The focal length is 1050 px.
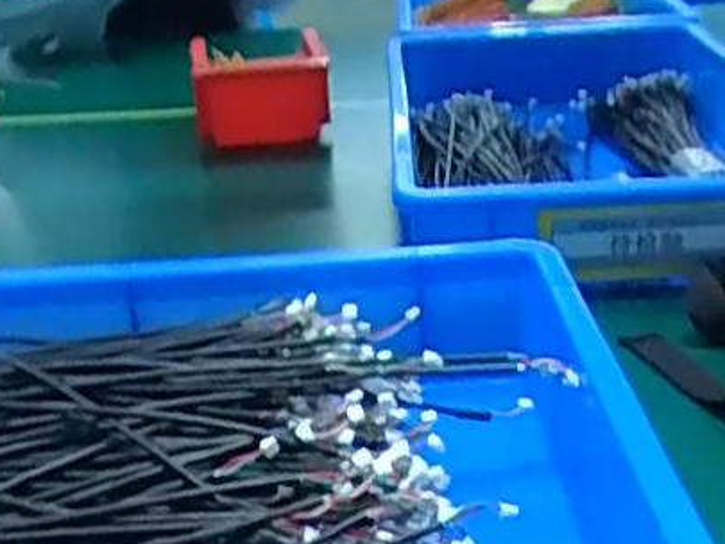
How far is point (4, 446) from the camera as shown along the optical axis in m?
0.423

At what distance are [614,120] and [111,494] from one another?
29.02 inches

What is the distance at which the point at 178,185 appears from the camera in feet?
3.478

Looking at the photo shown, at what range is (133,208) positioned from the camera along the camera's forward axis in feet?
3.620

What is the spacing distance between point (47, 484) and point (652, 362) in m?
0.337

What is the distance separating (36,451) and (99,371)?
0.180ft

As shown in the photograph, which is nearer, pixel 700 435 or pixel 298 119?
pixel 700 435

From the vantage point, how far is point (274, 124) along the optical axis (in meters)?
1.026

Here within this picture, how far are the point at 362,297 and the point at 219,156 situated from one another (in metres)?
0.516

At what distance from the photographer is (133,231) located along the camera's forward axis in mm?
1123

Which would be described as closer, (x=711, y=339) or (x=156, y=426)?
(x=156, y=426)

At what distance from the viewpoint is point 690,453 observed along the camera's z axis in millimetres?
520

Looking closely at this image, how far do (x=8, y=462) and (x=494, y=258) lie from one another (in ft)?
0.856

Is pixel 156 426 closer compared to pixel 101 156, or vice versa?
pixel 156 426

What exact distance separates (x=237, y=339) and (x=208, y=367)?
0.030 metres

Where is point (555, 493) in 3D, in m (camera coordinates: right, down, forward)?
(0.088, 0.100, 0.478)

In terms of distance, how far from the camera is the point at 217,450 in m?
0.411

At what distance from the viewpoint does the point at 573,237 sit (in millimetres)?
652

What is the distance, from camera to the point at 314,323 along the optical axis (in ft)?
1.663

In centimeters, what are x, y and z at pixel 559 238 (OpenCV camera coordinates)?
(12.3, -2.1, 65.7)

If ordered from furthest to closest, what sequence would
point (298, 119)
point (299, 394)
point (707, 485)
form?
point (298, 119), point (707, 485), point (299, 394)

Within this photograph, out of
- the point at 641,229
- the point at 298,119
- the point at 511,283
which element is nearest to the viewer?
the point at 511,283

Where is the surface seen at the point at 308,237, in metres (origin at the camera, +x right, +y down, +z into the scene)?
(-0.049, -0.032, 0.956)
